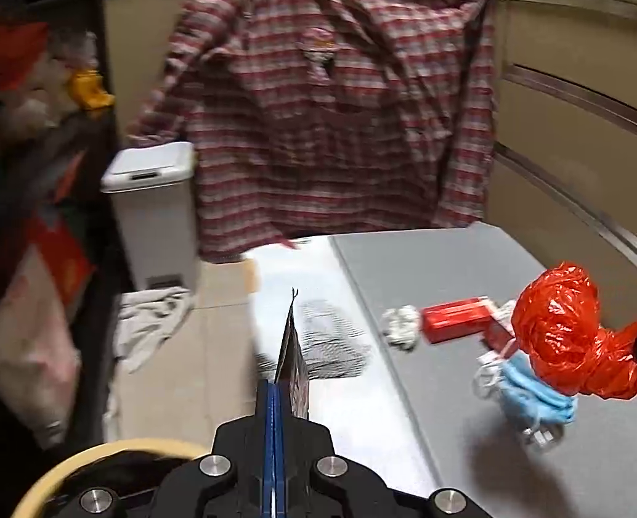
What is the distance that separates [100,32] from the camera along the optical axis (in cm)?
67.2

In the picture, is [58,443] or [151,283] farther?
[151,283]

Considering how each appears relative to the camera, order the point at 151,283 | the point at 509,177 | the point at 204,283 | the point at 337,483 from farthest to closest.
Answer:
1. the point at 204,283
2. the point at 151,283
3. the point at 509,177
4. the point at 337,483

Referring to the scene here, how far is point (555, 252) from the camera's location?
579mm

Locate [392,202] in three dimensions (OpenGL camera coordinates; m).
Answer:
(0.198, 0.152, -0.999)

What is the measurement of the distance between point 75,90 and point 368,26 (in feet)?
2.24

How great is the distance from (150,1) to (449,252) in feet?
2.80

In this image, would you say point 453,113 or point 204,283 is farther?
point 204,283

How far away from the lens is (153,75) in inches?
30.90

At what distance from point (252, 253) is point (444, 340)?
26.6 centimetres

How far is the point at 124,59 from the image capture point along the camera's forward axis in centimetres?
74.2

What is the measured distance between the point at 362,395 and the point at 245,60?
806mm

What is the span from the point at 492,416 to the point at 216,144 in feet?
2.82

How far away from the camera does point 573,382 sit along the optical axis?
0.19 meters

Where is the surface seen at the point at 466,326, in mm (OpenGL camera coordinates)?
(173, -74, -413)

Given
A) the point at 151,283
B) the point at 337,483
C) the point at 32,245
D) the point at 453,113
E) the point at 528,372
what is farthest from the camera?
the point at 151,283

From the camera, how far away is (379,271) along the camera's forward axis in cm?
51.6

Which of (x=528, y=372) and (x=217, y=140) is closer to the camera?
(x=528, y=372)

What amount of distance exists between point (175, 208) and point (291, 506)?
78.2 centimetres

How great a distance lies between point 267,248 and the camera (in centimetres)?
52.1

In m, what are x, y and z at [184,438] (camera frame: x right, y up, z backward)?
(-0.231, -0.314, -0.583)

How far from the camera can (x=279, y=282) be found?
0.47 metres

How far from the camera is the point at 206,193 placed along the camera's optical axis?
94.6cm
